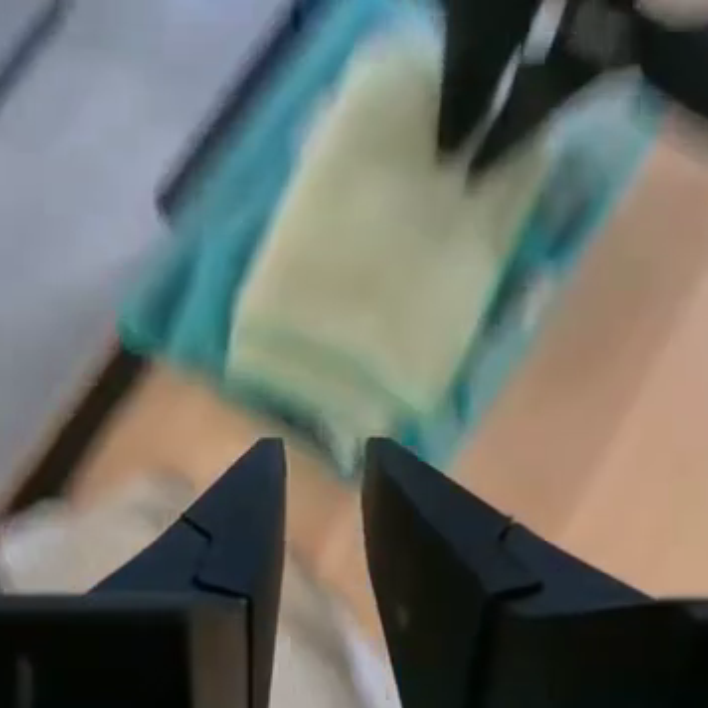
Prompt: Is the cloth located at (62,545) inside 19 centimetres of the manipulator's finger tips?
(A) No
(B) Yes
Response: A

